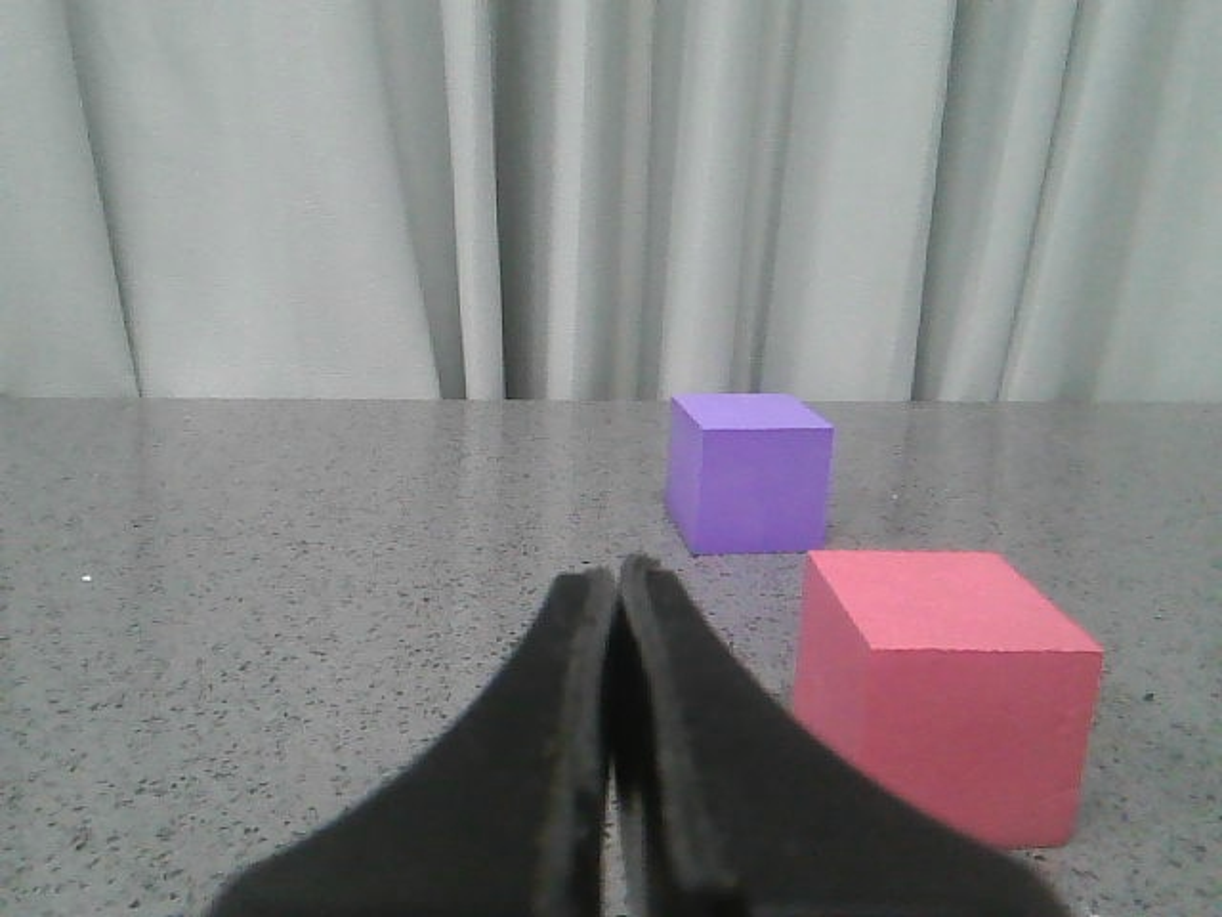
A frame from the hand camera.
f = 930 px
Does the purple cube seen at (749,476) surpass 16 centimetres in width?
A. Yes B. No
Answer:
B
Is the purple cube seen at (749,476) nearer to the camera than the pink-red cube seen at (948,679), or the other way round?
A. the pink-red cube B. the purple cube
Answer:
A
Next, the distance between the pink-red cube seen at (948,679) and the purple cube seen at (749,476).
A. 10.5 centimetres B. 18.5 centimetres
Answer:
B
